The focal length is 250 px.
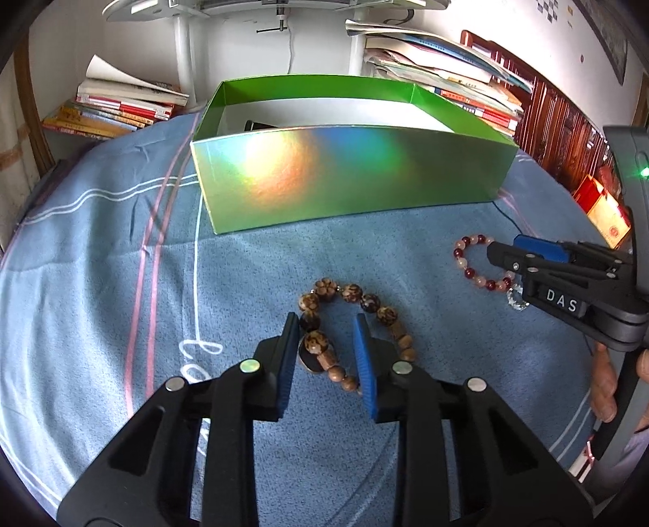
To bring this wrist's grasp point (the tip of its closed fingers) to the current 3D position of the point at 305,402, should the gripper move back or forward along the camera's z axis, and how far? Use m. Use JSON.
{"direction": "back", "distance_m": 0.027}

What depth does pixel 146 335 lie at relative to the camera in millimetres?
114

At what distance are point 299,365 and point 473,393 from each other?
0.274 feet

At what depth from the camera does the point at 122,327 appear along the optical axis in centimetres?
11.3

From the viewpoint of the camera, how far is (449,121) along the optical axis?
0.252 meters

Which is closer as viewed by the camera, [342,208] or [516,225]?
[342,208]

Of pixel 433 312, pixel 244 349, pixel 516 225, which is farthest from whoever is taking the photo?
pixel 516 225

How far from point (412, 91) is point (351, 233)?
0.928 ft

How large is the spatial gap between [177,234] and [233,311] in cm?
8.4

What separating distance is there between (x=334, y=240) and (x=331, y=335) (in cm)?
6.8

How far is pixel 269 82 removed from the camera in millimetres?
246

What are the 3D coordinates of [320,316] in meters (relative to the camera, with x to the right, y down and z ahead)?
(-0.002, 0.033, 0.134)

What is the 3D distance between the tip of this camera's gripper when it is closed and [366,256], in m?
0.056

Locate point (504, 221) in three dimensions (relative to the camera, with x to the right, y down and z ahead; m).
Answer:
(0.185, -0.037, 0.205)

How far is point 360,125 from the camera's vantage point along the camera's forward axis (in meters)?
0.130

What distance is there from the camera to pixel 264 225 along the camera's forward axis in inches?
6.78

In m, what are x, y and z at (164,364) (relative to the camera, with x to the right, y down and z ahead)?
(-0.087, 0.058, 0.105)

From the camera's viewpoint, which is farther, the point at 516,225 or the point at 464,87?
the point at 464,87

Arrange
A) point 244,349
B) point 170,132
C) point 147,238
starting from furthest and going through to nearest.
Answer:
point 170,132
point 147,238
point 244,349

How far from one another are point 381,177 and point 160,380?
0.612ft

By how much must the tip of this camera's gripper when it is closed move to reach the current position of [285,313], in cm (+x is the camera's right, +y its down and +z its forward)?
(-2.1, -0.4, 0.4)

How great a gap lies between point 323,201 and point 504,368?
0.165m

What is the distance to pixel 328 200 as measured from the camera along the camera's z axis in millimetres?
170

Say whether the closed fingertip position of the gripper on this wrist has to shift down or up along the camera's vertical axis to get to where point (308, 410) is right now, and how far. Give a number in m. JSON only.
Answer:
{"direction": "down", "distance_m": 0.037}

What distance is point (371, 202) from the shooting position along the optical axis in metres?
0.182

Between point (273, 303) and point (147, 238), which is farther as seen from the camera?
point (147, 238)

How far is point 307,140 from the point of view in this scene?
0.424 feet
